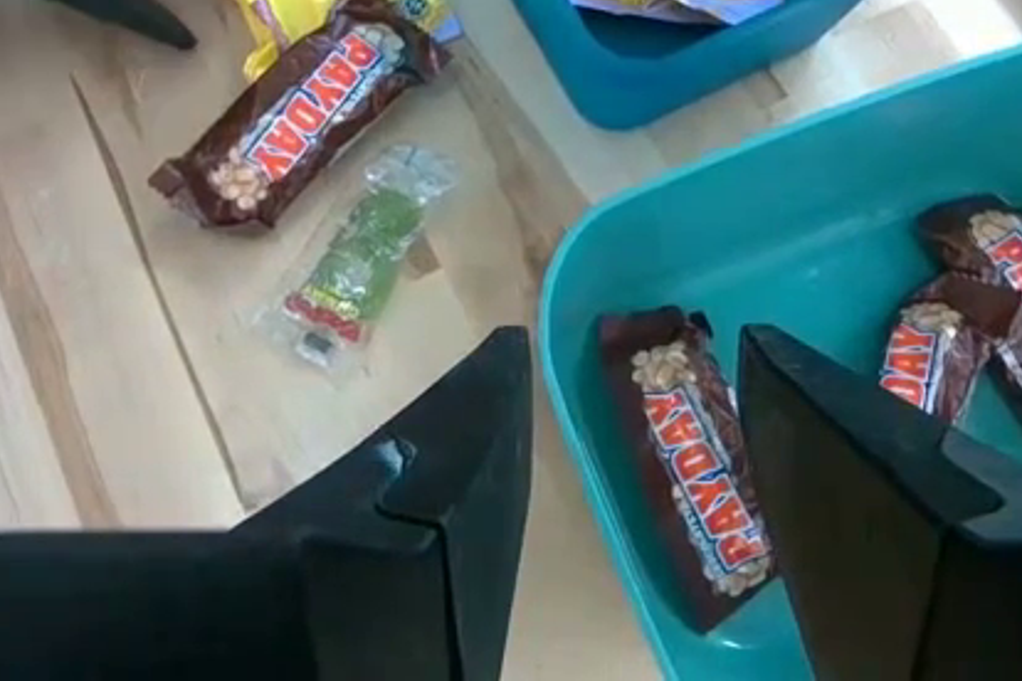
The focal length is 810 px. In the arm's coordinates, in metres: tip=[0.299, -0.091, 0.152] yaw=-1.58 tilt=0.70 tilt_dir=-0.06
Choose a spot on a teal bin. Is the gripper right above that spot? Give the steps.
Teal bin: pixel (833, 326)
Going straight down, the gripper lands at: (592, 456)
Offset right in the image: about 0.083 m
Offset up in the image: about 0.043 m
Image right, in the arm's axes = (cos(yaw), sin(yaw)) = (cos(-1.58), sin(-1.58)) = (-0.009, -1.000)
Image up, in the arm's axes = (-sin(yaw), cos(yaw)) = (1.000, -0.009)
Move = offset right * image right + offset up * image up = 0.083 * (-0.009, -1.000) + 0.043 * (1.000, -0.009) = (0.042, -0.083) m
Target = tip + move = (0.299, -0.091) + (0.042, -0.083) = (0.341, -0.174) m
Distance to move = sqrt(0.042^2 + (-0.083)^2) = 0.093 m
Lined up (within 0.02 m)? 0.093 >= 0.02, so no
